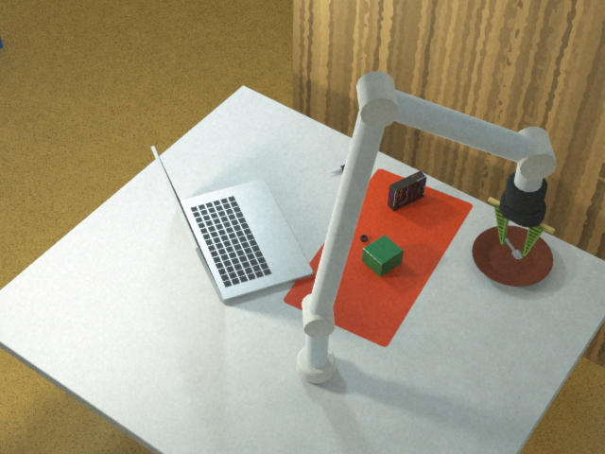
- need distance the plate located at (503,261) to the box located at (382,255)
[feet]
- 0.9 feet or so.
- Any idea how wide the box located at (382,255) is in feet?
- Looks like 0.3 feet.
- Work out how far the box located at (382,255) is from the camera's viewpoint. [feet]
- Its depth is about 7.5 feet.
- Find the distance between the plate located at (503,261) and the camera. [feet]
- Approximately 7.7 feet.
